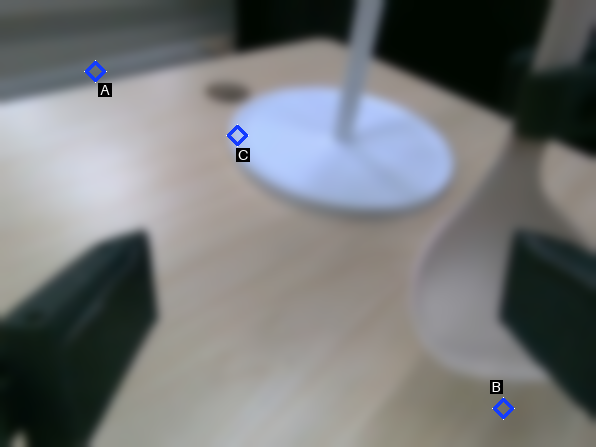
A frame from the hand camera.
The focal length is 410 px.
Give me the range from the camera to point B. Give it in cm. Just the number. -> 21.6
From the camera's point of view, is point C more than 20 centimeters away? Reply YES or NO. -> YES.
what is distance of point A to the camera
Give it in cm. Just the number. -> 182.3
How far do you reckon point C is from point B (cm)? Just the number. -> 28.3
